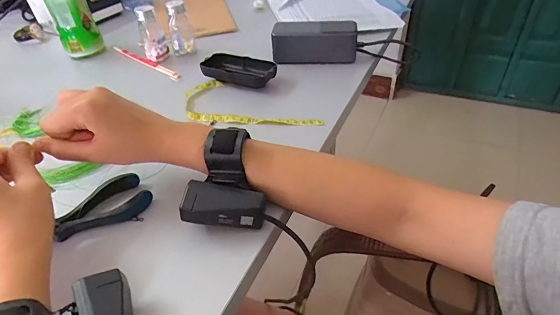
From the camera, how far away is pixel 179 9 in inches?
21.77

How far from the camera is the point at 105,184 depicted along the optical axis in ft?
1.154

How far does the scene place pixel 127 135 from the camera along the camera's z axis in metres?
0.307

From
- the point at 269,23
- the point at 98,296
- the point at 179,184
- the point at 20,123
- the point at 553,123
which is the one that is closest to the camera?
the point at 98,296

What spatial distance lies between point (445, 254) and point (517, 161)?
126.9 cm

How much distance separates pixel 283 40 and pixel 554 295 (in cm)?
42.7

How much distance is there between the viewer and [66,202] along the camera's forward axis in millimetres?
360

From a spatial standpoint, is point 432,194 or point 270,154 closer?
point 432,194

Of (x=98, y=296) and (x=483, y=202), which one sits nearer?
(x=98, y=296)

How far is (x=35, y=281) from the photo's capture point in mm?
240

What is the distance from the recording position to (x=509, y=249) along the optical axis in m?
0.247

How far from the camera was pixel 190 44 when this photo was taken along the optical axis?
0.588m

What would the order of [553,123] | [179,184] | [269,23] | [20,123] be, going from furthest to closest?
[553,123] → [269,23] → [20,123] → [179,184]

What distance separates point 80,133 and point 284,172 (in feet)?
0.598

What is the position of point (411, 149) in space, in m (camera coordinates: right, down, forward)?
(0.539, -0.033, 1.451)

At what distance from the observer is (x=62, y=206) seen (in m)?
0.356

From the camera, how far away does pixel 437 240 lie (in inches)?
11.23

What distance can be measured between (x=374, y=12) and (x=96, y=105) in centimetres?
51.6

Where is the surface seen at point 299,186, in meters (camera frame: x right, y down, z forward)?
(0.017, 0.025, 0.312)

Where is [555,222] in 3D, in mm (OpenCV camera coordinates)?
(186, 44, 239)

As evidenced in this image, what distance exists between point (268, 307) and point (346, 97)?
353mm

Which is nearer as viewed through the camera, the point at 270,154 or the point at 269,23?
the point at 270,154

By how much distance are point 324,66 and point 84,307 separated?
43.4 cm
